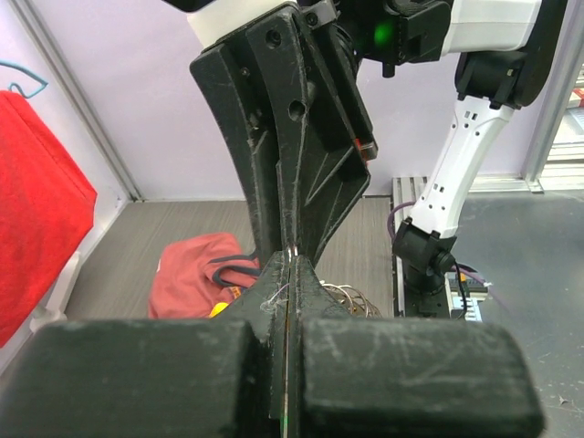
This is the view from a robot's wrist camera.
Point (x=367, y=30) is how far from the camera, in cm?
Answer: Maybe 25.5 cm.
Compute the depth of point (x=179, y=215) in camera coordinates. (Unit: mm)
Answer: Maybe 903 mm.
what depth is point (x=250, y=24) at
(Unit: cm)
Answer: I'd estimate 16.4 cm.
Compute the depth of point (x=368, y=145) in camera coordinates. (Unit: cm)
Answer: Somewhere near 20.7 cm.
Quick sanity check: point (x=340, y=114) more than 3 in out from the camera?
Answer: yep
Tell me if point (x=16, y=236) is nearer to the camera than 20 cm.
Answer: nope
